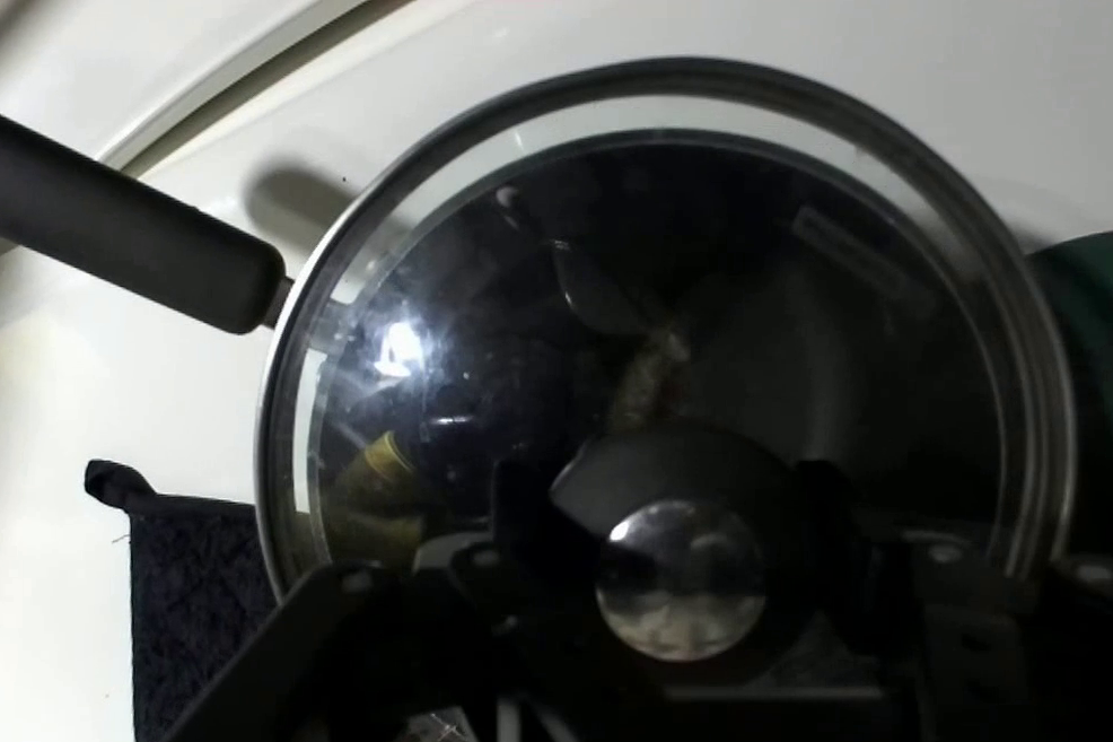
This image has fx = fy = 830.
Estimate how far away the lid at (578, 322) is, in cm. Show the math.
True size ≈ 17.5 cm
Endpoints: (280, 328), (1046, 313)
Apparent size = √((1046 − 280)² + (328 − 313)²) = 766 px
Depth = focal length × true size / apparent size = 830 × 17.5 / 766 = 19.0 cm
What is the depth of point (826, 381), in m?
0.19
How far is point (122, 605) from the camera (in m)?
0.37
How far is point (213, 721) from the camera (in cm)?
9.0
